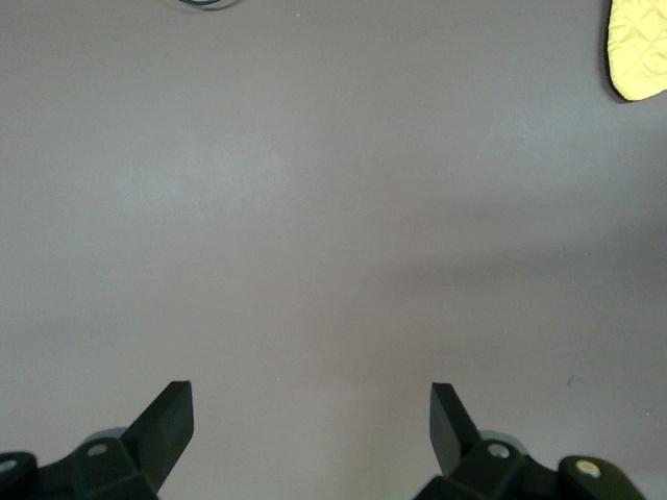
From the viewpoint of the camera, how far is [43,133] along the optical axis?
582mm

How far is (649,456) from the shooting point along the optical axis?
65.1cm

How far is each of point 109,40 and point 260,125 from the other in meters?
0.24

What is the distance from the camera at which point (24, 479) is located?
0.322ft

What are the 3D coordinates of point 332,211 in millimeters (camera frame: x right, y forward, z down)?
(-6, 592, -62)

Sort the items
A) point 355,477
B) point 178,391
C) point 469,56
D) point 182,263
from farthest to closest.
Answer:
point 355,477 → point 182,263 → point 469,56 → point 178,391

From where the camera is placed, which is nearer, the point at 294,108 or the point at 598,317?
the point at 294,108

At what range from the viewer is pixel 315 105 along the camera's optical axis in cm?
57.0

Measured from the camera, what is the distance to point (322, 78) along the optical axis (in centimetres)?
56.4

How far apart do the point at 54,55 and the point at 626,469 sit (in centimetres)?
108.0

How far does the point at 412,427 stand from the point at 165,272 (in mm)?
459

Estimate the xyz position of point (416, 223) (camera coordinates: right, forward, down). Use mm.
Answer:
(117, 594, -46)

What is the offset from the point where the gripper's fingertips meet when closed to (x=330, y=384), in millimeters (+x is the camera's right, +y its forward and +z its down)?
(1, 473, 144)

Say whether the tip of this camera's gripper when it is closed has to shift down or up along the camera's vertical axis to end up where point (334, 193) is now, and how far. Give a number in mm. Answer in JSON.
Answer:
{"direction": "up", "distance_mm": 151}

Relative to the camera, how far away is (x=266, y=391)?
25.22 inches

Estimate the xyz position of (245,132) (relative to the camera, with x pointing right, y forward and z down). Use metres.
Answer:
(-0.131, 0.577, -0.174)

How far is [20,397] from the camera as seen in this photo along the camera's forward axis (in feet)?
2.13

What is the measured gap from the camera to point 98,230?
1.979 ft

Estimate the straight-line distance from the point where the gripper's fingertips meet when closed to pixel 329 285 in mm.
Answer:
447

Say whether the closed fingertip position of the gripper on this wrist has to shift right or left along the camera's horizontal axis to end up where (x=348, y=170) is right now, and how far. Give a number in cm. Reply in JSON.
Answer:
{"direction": "right", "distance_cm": 2.7}

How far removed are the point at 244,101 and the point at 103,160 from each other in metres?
0.23

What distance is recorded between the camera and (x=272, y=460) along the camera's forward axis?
2.167ft

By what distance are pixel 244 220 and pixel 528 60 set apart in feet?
1.51

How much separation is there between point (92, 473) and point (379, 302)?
0.53m

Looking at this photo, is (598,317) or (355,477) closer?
(598,317)

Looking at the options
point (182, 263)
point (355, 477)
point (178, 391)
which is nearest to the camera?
point (178, 391)
